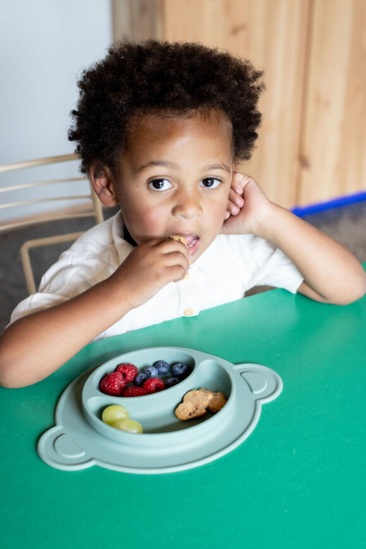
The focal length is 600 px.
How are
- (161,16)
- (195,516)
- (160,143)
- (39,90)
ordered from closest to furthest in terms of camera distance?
1. (195,516)
2. (160,143)
3. (161,16)
4. (39,90)

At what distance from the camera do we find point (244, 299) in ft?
3.06

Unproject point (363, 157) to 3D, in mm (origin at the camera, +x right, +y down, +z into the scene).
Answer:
(1013, -659, 3368)

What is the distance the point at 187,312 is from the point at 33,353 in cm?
25

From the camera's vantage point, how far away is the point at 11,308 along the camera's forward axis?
2.37m

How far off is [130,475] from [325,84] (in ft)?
9.16

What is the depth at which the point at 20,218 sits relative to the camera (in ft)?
10.2

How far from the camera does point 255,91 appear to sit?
3.54 feet

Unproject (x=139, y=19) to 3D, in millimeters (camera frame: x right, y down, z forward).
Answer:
(-186, -1098, 2596)

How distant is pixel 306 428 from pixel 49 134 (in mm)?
2652

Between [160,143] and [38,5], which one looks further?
[38,5]

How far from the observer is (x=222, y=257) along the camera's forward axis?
44.0 inches

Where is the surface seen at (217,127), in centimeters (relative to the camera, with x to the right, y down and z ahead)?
(5, -22, 91)

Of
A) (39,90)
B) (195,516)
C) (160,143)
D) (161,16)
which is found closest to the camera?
(195,516)

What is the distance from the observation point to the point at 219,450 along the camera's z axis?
0.60 m

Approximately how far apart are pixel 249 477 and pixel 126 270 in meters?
0.34

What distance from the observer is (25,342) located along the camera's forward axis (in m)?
0.77

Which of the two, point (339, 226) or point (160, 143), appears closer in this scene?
point (160, 143)

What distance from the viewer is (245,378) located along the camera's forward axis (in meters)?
0.72

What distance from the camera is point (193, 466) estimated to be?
58 centimetres

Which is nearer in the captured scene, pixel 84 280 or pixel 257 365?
pixel 257 365

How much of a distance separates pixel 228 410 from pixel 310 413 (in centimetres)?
9

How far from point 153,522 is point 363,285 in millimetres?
564
